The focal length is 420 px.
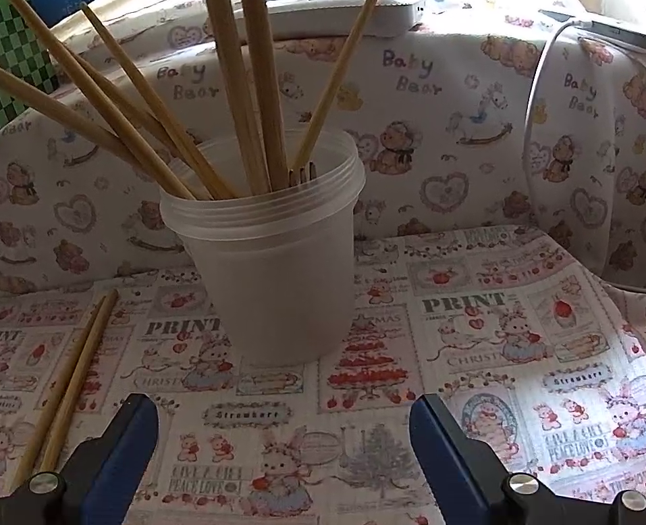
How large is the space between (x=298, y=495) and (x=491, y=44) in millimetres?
263

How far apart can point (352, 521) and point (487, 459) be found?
3.56 inches

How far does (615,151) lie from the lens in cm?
25.2

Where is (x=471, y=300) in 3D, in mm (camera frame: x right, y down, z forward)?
(90, 22, 239)

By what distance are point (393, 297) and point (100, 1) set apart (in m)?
0.33

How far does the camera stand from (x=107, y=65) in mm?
288

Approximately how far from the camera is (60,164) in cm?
23.3

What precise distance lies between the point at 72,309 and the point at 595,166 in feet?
1.33

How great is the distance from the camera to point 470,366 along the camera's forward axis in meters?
0.20

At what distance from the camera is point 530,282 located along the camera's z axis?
0.24 meters

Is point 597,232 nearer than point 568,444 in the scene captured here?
No

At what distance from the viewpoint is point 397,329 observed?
227 mm

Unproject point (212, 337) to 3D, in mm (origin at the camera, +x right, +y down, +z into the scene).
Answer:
(-65, 44, 236)

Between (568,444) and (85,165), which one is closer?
(568,444)

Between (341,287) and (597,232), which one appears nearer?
(341,287)

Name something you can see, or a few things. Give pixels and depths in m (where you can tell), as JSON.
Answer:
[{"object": "translucent plastic cup", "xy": [278, 266], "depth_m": 0.169}, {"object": "white cable", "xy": [531, 101]}]

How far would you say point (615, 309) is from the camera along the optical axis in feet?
0.66

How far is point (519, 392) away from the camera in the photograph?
182mm
